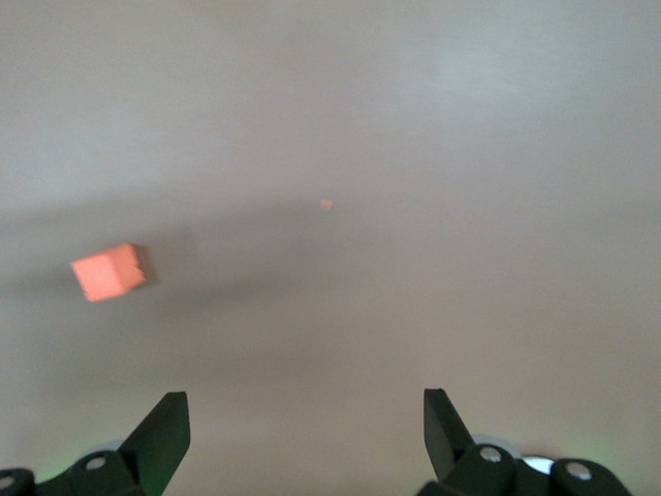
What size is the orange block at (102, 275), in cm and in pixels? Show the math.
Actual size: about 9.2 cm
Opposite edges: (80, 284), (138, 263)
Apparent size = sqrt((138 - 80)^2 + (284 - 263)^2) = 62 px
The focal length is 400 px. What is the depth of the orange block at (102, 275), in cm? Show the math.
Depth = focal length * actual size / apparent size = 400 * 9.2 / 62 = 59.4 cm
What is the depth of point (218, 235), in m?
0.612
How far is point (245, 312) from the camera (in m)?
0.646
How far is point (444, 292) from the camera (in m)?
0.605
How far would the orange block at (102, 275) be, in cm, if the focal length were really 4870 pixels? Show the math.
Depth = focal length * actual size / apparent size = 4870 * 9.2 / 62 = 722.6 cm
